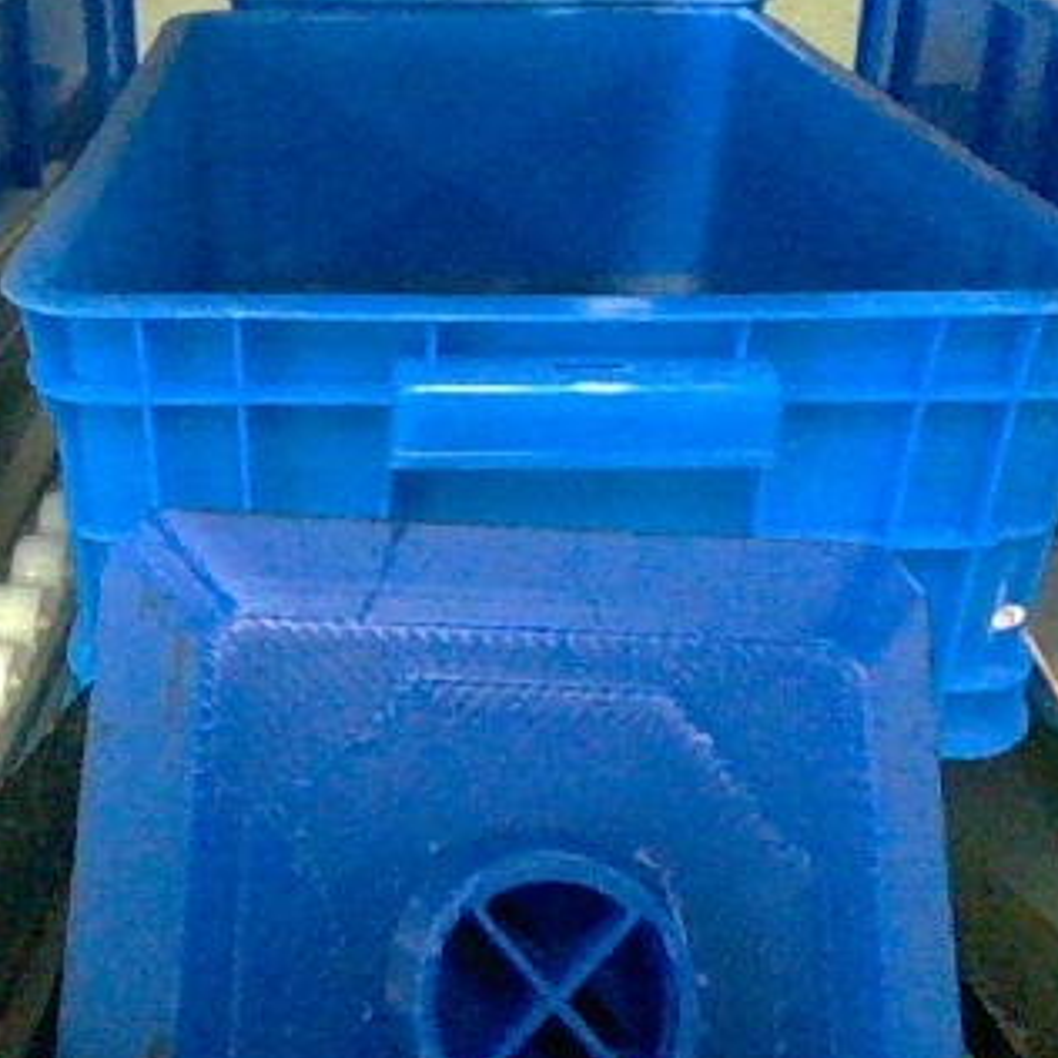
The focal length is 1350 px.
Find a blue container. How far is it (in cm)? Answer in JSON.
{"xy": [657, 945], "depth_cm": 6.1}
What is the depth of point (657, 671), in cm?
6.3
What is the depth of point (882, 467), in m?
0.38
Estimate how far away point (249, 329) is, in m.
0.36
